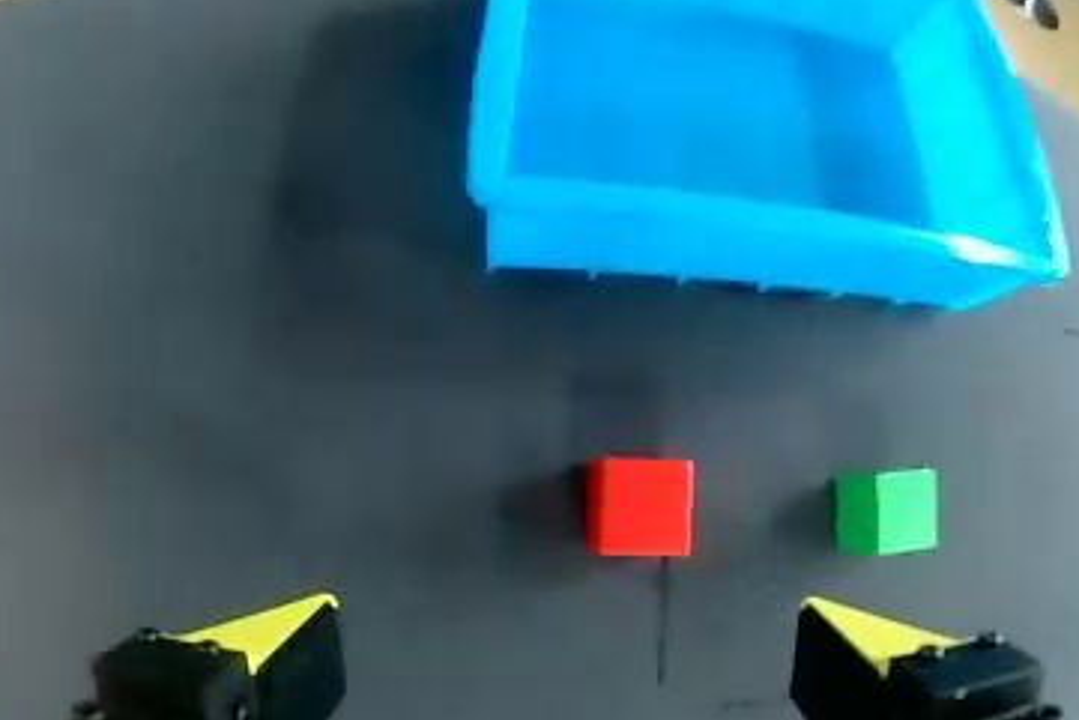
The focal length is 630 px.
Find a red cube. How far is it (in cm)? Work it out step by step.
Pixel: (641, 500)
Endpoints: (590, 507), (691, 507)
Apparent size = 691 - 590 = 101 px
True size: about 3.2 cm
Depth = focal length * true size / apparent size = 630 * 3.2 / 101 = 20.0 cm
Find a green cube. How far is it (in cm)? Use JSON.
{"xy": [886, 512], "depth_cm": 20.2}
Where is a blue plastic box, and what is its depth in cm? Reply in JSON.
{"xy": [733, 88], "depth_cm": 25.9}
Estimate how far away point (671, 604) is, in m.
0.213
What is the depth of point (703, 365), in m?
0.233
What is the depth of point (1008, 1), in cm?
139.5
